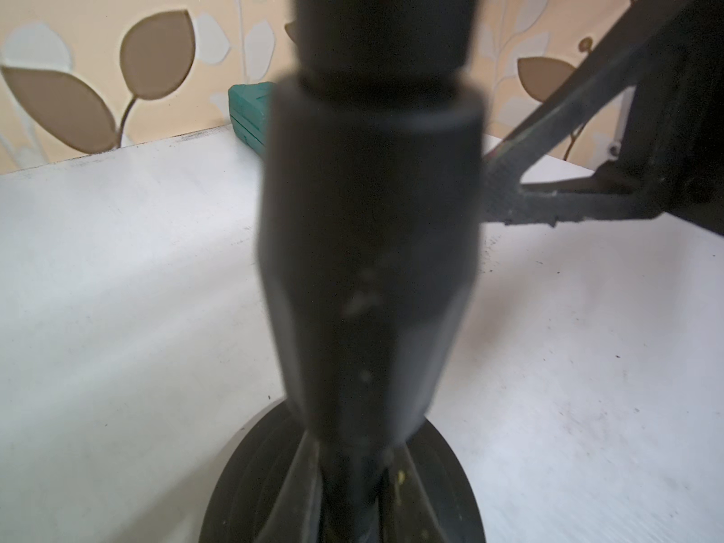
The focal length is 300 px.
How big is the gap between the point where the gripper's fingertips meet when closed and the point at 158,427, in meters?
0.116

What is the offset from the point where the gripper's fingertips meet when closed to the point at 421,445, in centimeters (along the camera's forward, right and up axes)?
(5.3, 3.2, -2.9)

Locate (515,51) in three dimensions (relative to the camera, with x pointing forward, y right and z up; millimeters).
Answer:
(512, 255, 343)

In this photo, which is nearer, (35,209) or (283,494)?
(283,494)

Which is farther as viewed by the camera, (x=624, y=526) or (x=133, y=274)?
(x=133, y=274)

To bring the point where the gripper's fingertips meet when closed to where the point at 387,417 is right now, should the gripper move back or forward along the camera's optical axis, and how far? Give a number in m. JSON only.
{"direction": "back", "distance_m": 0.038}

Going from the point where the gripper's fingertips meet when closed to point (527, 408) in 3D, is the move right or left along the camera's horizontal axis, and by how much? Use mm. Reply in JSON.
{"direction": "right", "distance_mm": 98}

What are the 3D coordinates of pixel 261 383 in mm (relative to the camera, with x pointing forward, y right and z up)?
(171, -58, -60)

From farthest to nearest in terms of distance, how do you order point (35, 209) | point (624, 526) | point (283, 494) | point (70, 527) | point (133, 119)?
1. point (133, 119)
2. point (35, 209)
3. point (624, 526)
4. point (70, 527)
5. point (283, 494)

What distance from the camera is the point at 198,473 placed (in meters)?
0.137

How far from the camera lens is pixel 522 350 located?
0.675 ft

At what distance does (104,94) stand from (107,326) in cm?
31.1

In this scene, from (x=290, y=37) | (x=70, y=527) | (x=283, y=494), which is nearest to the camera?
(x=283, y=494)

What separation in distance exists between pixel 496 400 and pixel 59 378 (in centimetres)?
24.6

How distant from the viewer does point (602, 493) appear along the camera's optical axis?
150mm

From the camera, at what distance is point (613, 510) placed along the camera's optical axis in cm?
14.6

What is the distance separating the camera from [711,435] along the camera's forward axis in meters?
0.177

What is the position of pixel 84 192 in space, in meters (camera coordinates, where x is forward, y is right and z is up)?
(0.286, -0.271, 0.072)

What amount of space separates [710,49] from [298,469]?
16.4cm

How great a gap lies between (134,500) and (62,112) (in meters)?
0.399

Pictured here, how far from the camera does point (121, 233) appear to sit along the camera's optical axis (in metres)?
0.249

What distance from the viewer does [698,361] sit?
0.214 metres

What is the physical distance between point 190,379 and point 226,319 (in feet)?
0.136

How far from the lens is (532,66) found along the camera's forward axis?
507 mm

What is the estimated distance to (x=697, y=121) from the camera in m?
0.101

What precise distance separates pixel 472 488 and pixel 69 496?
180 millimetres

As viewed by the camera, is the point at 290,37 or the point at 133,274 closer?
the point at 133,274
